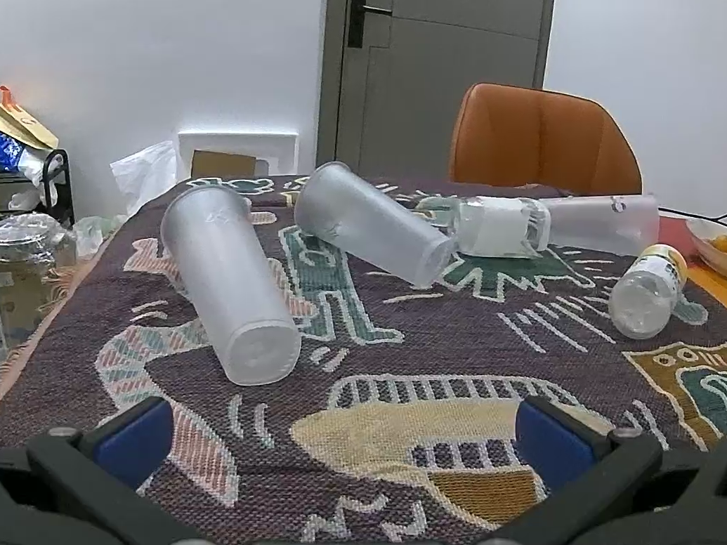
Side to side, the width of the cup seen at 209,236 is about 2.4 inches.
The 3D distance between the plastic bottle seen at 642,299 and the cup seen at 209,236 comes to 14.6 inches.
